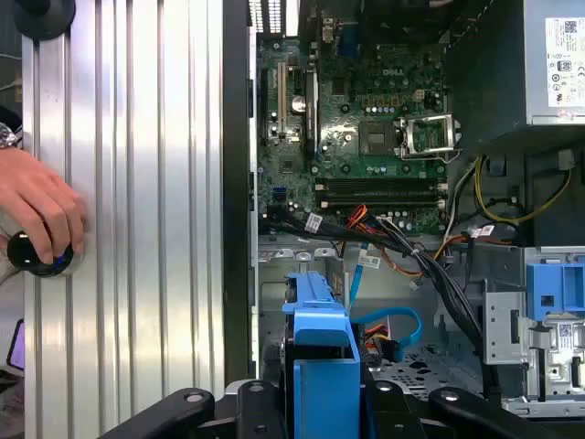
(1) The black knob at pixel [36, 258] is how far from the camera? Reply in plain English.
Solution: Estimated at 15.9 in.
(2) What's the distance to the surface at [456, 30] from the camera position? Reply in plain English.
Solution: About 16.3 in from the camera.
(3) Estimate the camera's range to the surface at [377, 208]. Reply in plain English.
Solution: About 17.3 in.
